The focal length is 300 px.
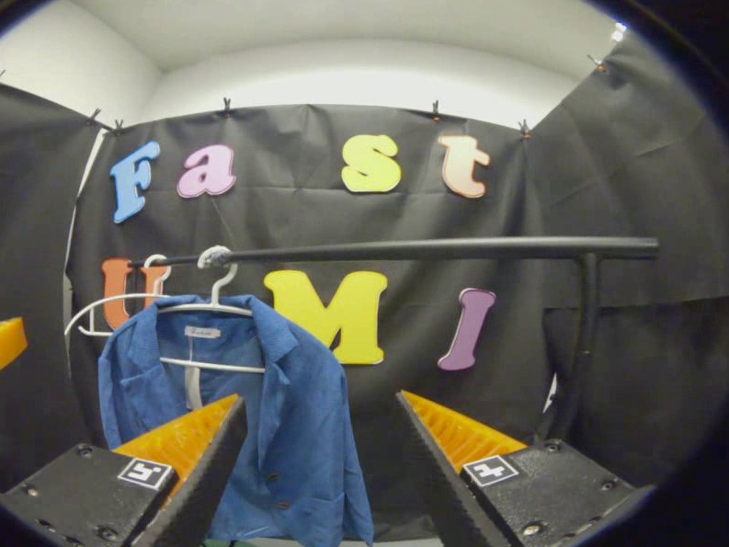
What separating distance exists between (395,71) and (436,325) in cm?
157.4

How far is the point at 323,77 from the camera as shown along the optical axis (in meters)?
1.287

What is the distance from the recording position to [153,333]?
316 millimetres

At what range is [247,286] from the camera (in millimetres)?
784

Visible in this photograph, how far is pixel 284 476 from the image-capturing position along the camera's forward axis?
1.176 ft

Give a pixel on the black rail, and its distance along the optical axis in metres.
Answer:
(426,249), 0.225 metres

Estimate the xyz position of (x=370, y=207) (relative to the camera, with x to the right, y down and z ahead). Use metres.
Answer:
(0.024, -0.232, 0.897)

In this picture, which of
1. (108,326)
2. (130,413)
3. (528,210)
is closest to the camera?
(130,413)

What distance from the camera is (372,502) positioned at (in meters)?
0.737

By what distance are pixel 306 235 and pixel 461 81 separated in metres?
1.499

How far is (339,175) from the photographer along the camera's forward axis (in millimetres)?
898

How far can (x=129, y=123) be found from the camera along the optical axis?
3.177ft

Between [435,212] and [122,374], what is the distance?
0.921 metres

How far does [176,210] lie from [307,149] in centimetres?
48.9

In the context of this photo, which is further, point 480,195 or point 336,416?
point 480,195

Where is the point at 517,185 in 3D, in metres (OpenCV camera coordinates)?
(0.577, -0.367, 0.950)

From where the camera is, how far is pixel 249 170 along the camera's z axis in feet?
2.779

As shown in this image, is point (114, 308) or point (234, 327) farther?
point (114, 308)
